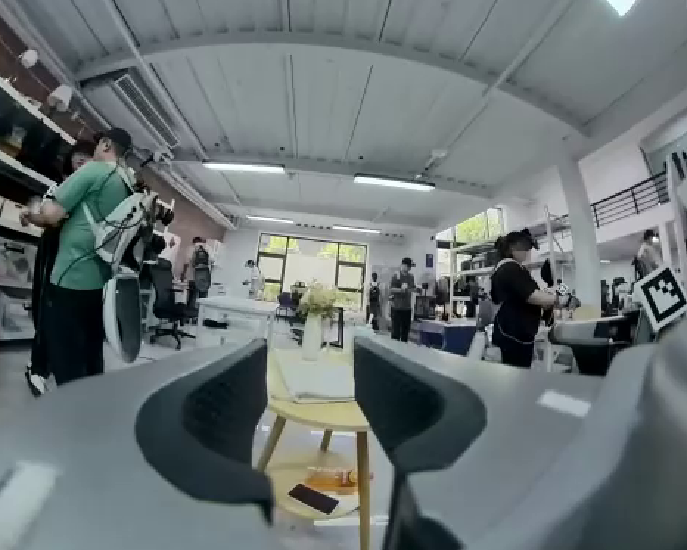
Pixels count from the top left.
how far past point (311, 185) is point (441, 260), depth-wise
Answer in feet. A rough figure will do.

About 3 feet further away.

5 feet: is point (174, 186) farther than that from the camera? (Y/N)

Y.

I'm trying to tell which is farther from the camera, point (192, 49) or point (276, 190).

It's point (276, 190).

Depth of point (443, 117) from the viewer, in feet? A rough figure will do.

About 7 feet.

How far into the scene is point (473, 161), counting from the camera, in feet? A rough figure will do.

That's 9 feet.

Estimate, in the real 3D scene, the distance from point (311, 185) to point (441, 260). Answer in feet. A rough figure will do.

About 11 feet apart.

